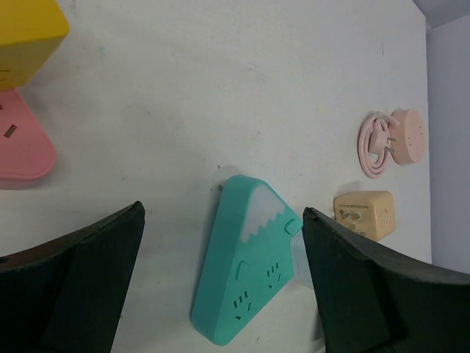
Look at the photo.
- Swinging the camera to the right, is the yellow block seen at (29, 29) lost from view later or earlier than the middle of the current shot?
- earlier
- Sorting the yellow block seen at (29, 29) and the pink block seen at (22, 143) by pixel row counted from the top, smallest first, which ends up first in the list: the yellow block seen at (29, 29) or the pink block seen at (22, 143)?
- the yellow block
